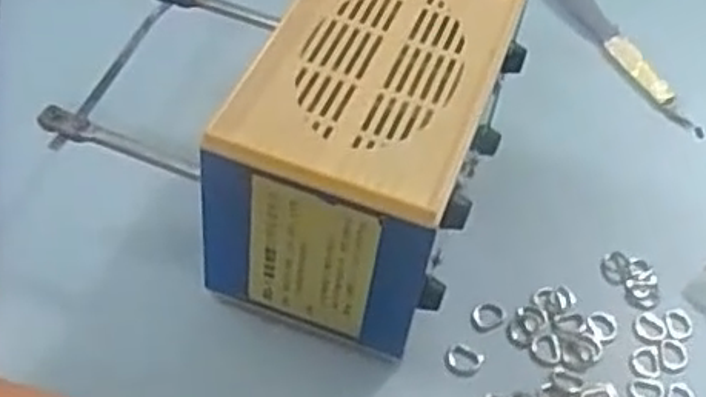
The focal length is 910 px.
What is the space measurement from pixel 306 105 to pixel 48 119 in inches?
5.55

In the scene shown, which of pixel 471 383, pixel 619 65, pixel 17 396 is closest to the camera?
pixel 17 396

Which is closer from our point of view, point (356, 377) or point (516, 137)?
point (356, 377)

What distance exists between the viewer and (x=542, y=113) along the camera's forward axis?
0.585 meters

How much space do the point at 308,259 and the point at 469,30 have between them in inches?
5.65

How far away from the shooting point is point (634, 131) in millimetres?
601

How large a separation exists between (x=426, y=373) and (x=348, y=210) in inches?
4.80

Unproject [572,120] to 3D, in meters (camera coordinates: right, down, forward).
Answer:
(0.145, -0.051, 0.591)

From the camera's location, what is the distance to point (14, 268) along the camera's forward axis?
482mm

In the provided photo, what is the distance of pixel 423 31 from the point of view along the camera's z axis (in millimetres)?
461

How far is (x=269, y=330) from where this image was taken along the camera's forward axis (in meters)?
0.486

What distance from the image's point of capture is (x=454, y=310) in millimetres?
487

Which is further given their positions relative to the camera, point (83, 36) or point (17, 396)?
point (83, 36)

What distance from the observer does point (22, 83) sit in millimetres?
696

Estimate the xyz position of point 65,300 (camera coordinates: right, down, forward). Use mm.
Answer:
(-149, 53, 489)

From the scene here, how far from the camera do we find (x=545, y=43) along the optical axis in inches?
25.03

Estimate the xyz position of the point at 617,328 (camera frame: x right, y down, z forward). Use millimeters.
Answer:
(146, 72, 498)

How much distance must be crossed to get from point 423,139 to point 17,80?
407 mm

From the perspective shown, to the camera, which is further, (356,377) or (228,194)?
(356,377)

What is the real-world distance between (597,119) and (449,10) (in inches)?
7.04

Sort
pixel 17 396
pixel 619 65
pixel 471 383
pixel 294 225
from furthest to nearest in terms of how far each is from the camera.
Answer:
1. pixel 619 65
2. pixel 471 383
3. pixel 294 225
4. pixel 17 396

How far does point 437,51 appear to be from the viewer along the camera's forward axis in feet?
1.489

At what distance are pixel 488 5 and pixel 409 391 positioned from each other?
203 millimetres
